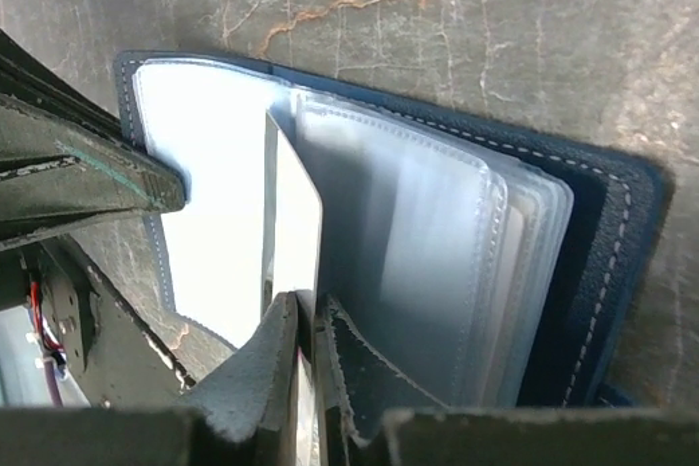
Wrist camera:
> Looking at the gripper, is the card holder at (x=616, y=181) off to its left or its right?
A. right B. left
A
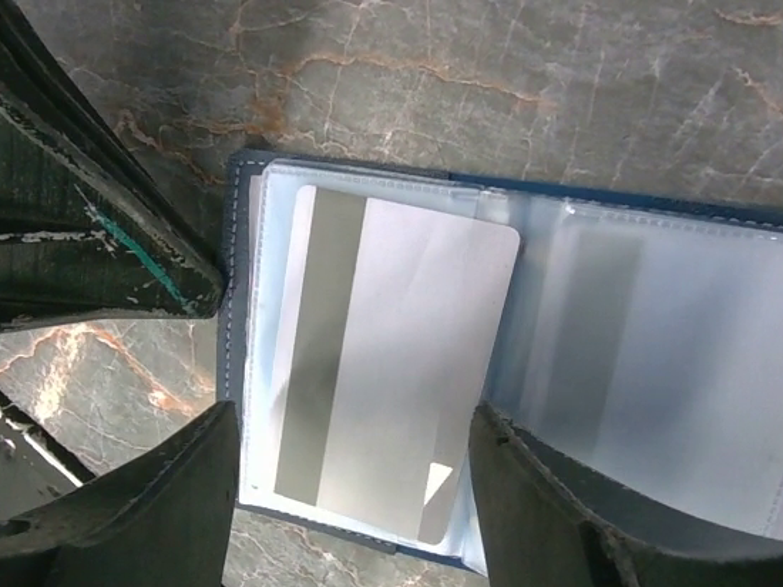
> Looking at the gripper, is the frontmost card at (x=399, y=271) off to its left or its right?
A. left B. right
B
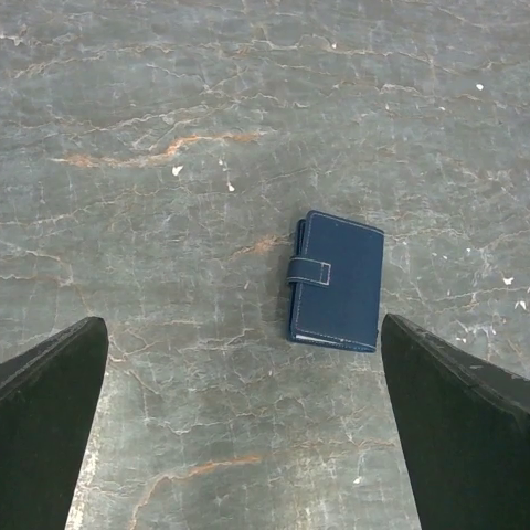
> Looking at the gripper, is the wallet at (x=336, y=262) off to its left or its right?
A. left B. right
B
